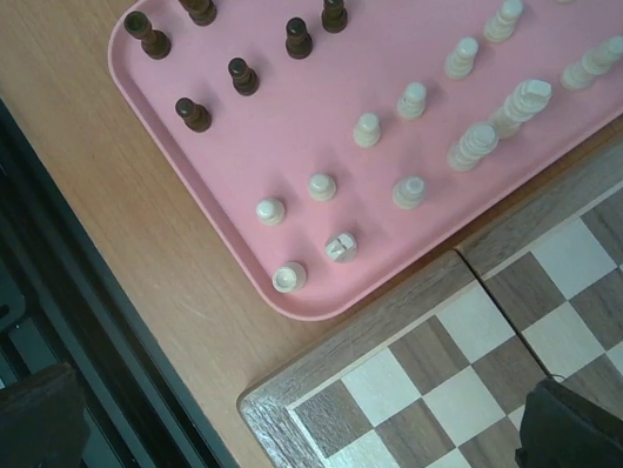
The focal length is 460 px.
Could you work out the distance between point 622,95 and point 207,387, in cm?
Around 28.7 cm
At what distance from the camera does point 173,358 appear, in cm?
Around 27.4 cm
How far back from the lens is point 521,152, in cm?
Around 26.0 cm
